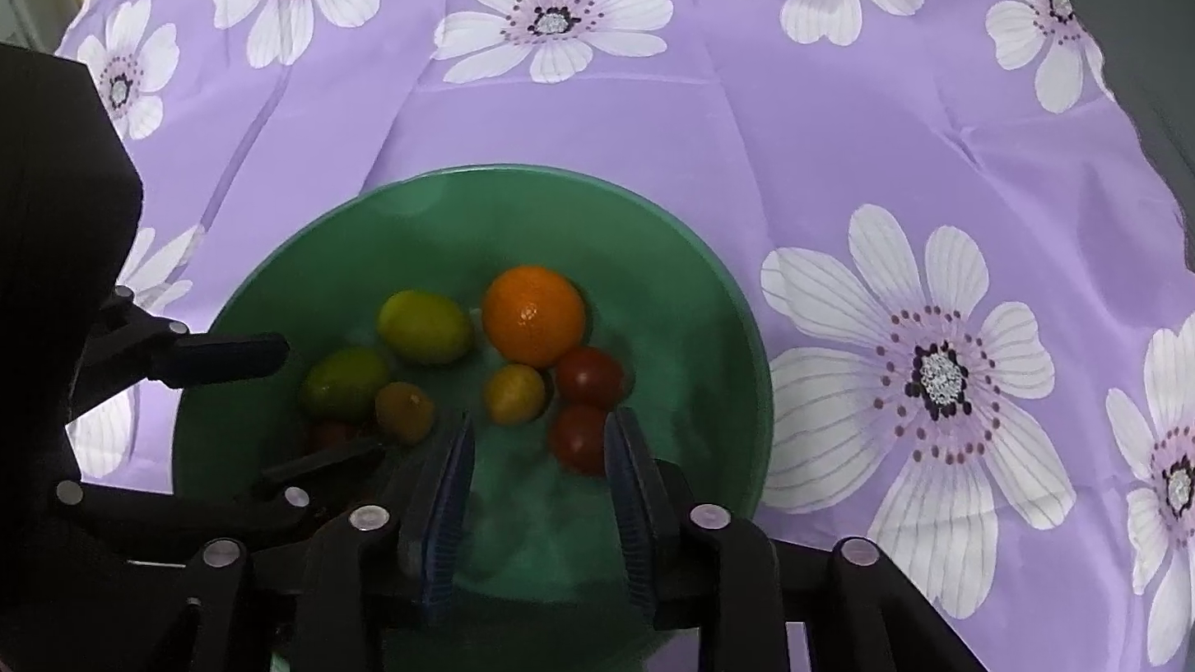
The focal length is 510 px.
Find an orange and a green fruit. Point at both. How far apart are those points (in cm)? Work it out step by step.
Orange: pixel (535, 316), depth ≈ 21.0 cm
Green fruit: pixel (430, 331), depth ≈ 22.3 cm
Difference across the image ≈ 4.8 cm
Depth difference = 22.3 - 21.0 = 1.3 cm
Distance = sqrt(difference across the image^2 + depth difference^2) = sqrt(4.8^2 + 1.3^2) = 5.0 cm
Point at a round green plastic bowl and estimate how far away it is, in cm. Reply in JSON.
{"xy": [571, 639], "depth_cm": 13.6}
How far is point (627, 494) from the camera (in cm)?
8.8
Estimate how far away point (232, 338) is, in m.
0.154
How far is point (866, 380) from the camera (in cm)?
21.4
